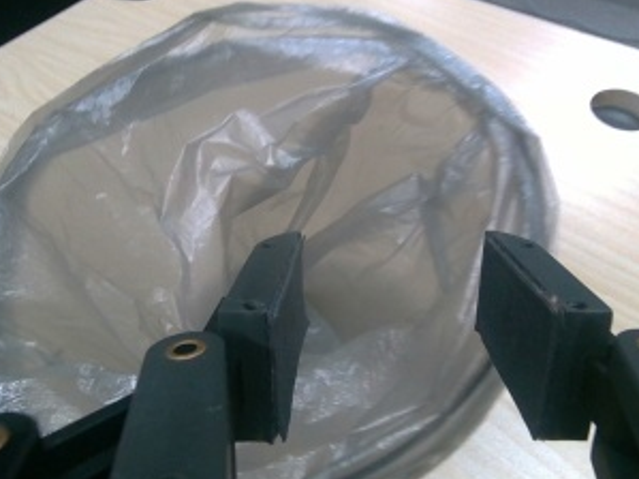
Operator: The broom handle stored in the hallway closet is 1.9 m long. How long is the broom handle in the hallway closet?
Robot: 1.9 m
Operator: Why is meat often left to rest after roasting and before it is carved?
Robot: Resting helps the meat hold on to its juices when it is cut.
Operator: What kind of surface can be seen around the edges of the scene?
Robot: A light wood-grain tabletop
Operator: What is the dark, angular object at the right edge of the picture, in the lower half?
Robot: It is one of the black jaws of the gripper.
Operator: How far apart are the spot at (x=26, y=86) and the spot at (x=601, y=43) in real space, point to point? Measure in centimetres.
Robot: 53.9 cm
Operator: What is the distance between the camera and the spot at (x=499, y=37)? Measure in centimetres.
Robot: 42.3 cm
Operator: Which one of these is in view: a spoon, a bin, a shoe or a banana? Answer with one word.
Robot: Bin
